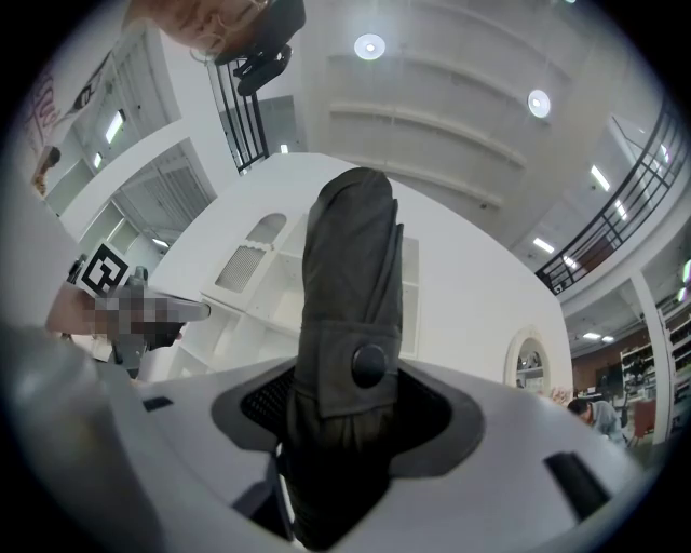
The camera is separated from the spot at (x=255, y=211) by 1.3m.
The camera sees the spot at (x=435, y=162) at a depth of 3.7m.
The actual distance between the spot at (x=254, y=247) and the spot at (x=417, y=218) is close to 1.3m.
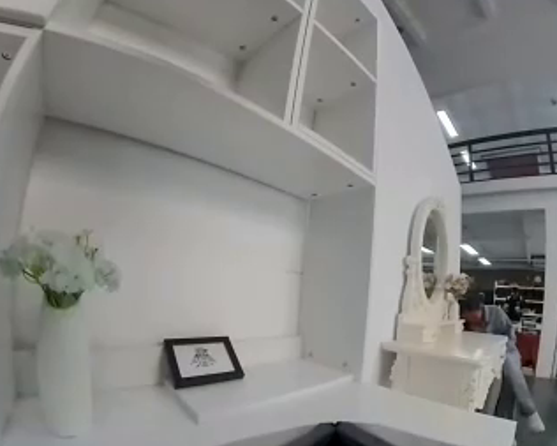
The camera is separated from the spot at (x=554, y=164) by 2.8m.
The camera sees the spot at (x=385, y=208) at a depth of 1.2m.
The actual distance between the spot at (x=193, y=408) and the spot at (x=385, y=208) is close to 1.1m.
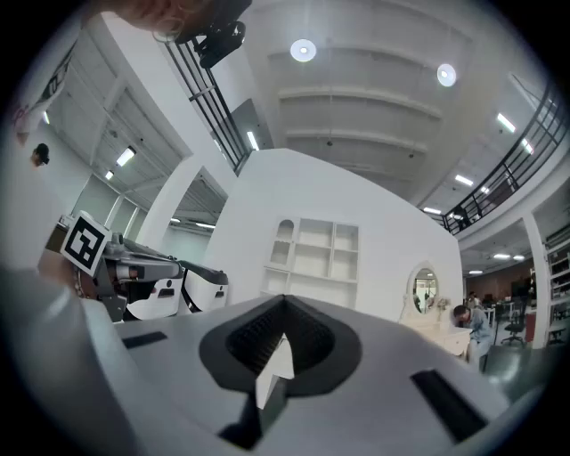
The camera is separated from the spot at (x=242, y=254) by 1.8m.
The camera sees the spot at (x=245, y=125) at a depth of 4.0m.
The actual distance between the spot at (x=245, y=125) and the spot at (x=272, y=239) is close to 4.7m.
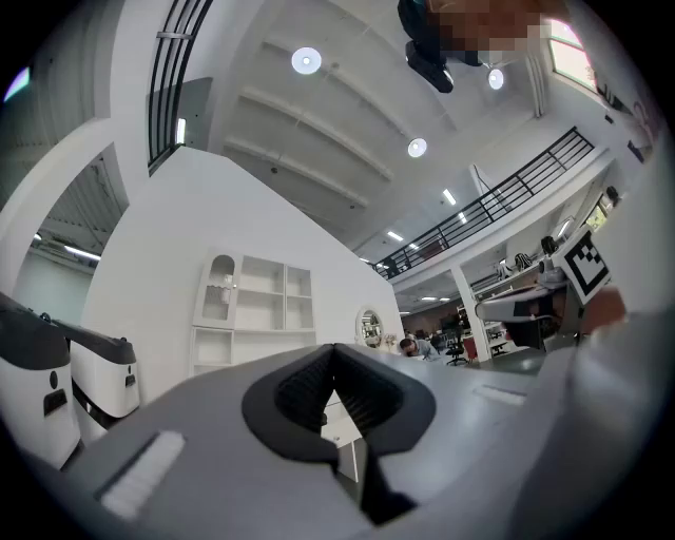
The camera is separated from the spot at (x=211, y=165) by 1.7m.
The camera sees the spot at (x=230, y=155) at a depth of 3.7m.
The actual distance between the spot at (x=230, y=155) and the spot at (x=393, y=271) is close to 6.5m.
